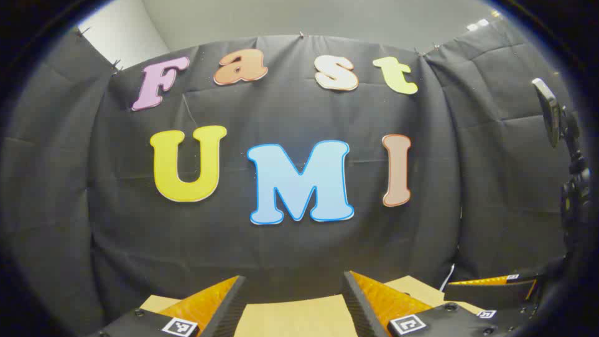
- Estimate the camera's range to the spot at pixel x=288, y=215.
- ~74.2 cm
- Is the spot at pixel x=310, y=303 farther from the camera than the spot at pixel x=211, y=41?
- No
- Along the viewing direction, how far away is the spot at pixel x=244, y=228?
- ~72.3 cm
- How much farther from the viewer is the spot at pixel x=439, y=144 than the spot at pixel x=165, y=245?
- ~14.8 cm
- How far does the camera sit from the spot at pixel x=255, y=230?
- ~72.4 cm
